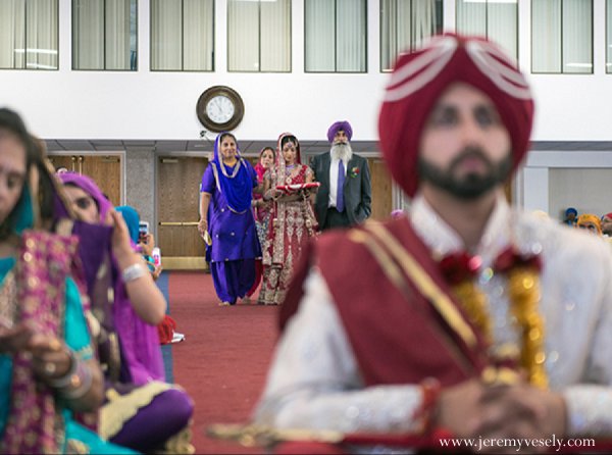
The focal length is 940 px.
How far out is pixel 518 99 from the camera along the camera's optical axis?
1287 mm

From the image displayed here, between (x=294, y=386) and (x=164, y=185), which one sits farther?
(x=164, y=185)

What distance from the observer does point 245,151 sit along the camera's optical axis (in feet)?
48.4

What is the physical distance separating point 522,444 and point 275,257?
22.2 ft

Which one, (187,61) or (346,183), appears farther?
(187,61)

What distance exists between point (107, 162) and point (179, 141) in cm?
193

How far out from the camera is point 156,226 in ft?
47.9

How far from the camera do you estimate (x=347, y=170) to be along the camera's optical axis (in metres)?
7.30

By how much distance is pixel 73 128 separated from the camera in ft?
41.9

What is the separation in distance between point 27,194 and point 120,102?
37.4ft

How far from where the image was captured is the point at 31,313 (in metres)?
1.57

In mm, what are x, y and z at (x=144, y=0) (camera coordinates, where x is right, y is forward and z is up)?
(-2212, 12891, 3105)

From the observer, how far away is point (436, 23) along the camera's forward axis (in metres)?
13.6

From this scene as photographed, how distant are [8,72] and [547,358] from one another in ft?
40.8

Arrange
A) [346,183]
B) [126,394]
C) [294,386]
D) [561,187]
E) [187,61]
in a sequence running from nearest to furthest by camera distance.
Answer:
1. [294,386]
2. [126,394]
3. [346,183]
4. [187,61]
5. [561,187]

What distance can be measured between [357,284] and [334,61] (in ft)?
40.1

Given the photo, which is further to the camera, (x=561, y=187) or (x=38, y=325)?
(x=561, y=187)

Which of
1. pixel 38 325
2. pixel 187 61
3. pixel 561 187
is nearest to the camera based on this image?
pixel 38 325

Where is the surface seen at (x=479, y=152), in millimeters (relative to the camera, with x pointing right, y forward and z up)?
(228, 1237, 98)

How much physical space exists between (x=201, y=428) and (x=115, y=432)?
86 centimetres

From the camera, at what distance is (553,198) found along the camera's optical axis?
15852mm

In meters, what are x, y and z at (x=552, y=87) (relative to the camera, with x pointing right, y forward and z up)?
(3.61, 13.81, 2.06)

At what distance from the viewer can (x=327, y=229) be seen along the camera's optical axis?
7441 mm
